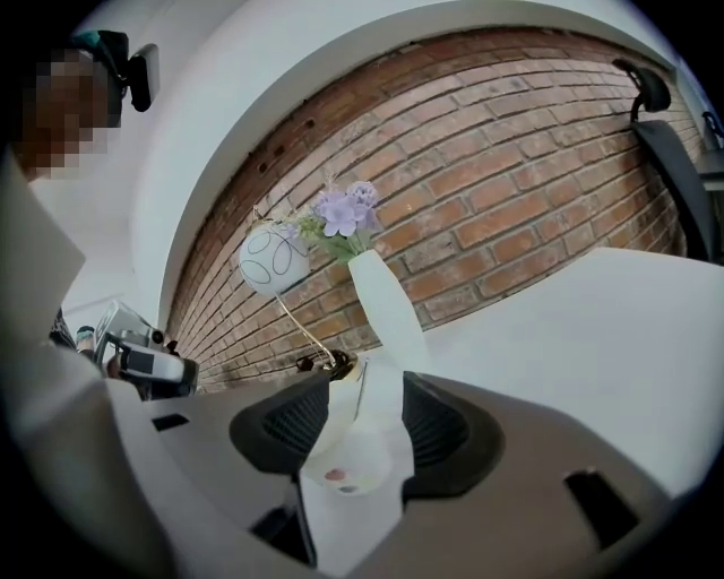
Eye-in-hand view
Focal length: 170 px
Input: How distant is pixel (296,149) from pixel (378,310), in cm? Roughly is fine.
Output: 48 cm
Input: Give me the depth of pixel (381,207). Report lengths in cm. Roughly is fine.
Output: 36 cm
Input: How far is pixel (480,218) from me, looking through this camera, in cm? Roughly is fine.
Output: 30 cm
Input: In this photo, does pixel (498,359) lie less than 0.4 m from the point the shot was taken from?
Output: yes
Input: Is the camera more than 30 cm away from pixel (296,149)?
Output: yes
